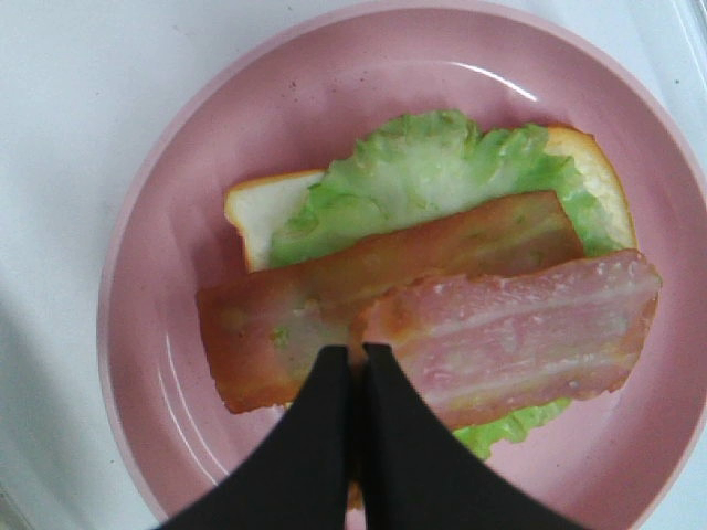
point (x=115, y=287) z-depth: 17 cm
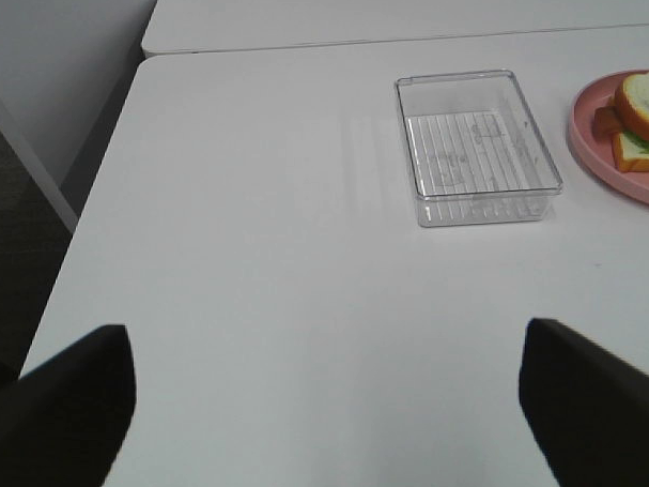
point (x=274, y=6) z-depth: 81 cm
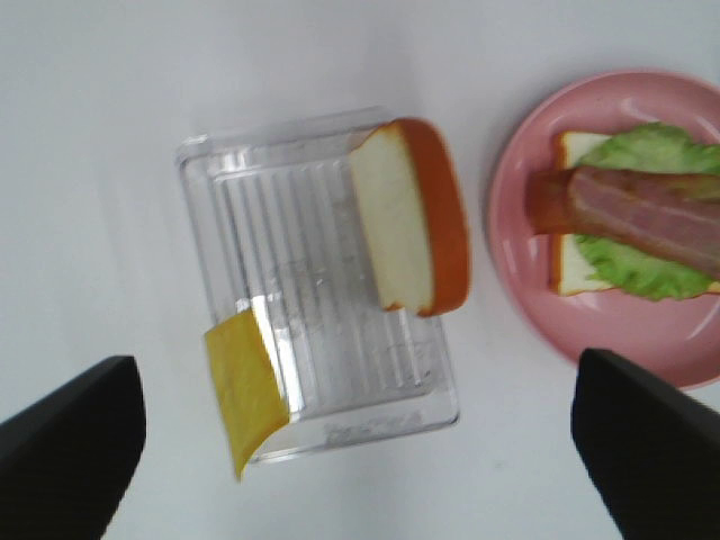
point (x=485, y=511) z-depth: 37 cm
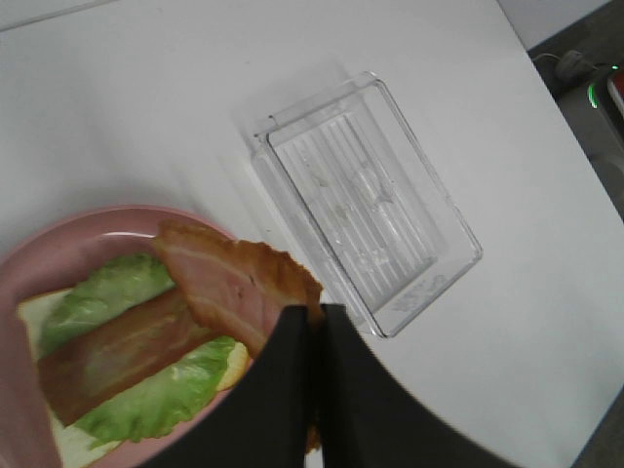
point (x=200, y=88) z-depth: 40 cm
